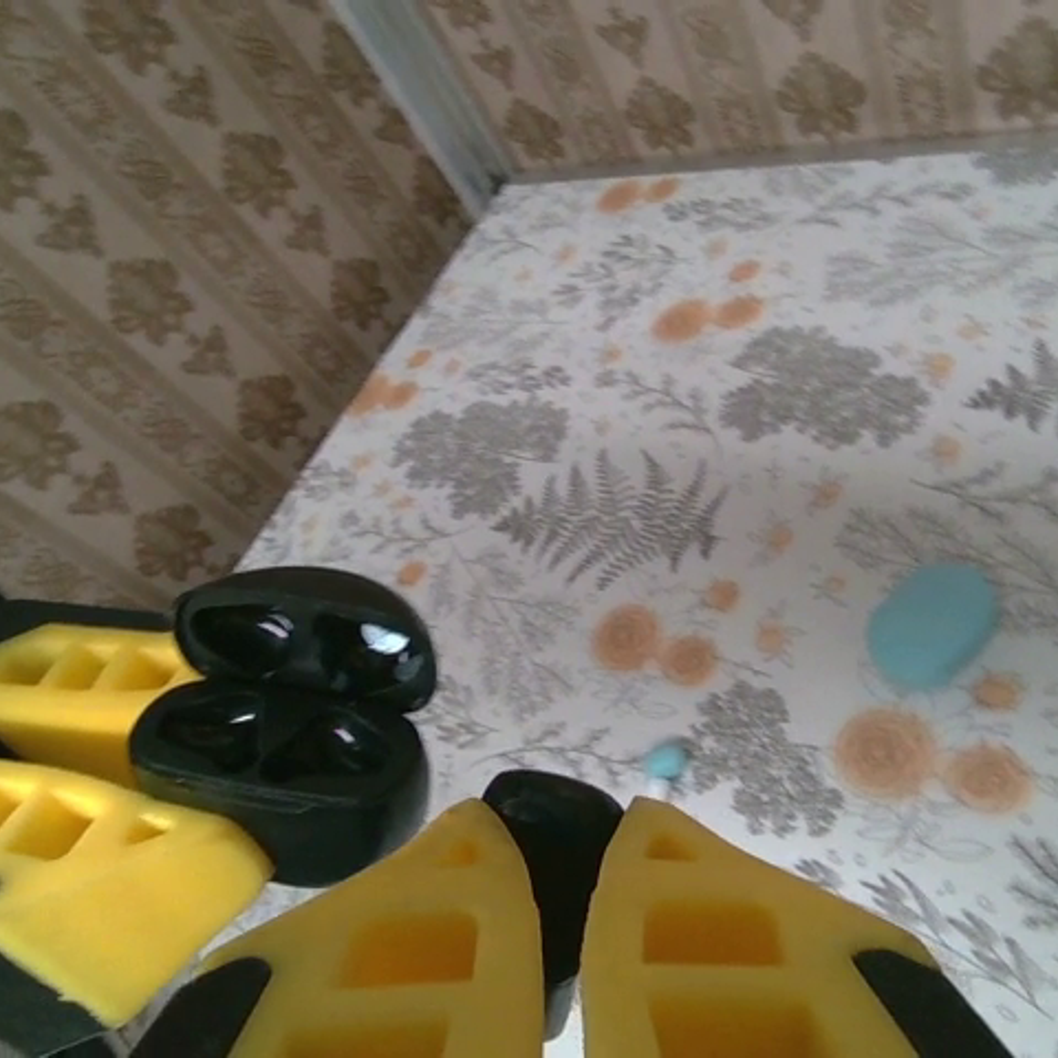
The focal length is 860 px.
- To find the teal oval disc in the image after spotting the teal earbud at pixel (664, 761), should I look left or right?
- Right
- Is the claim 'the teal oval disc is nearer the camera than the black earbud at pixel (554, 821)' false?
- Yes
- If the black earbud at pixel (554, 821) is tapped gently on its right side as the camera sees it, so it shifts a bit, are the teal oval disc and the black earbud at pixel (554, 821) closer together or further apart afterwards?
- Further apart
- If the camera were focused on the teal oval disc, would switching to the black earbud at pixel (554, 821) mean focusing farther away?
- No
